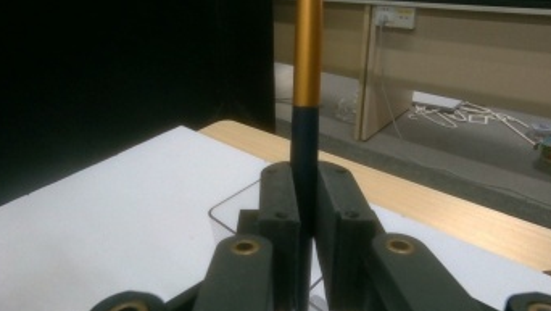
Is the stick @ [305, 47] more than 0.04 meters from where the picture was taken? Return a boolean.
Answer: true
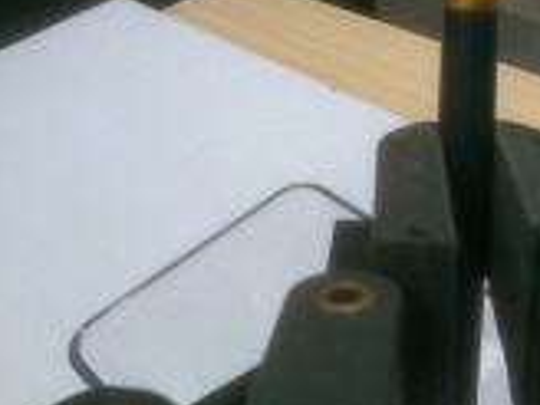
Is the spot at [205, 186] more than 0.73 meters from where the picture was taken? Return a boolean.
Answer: false
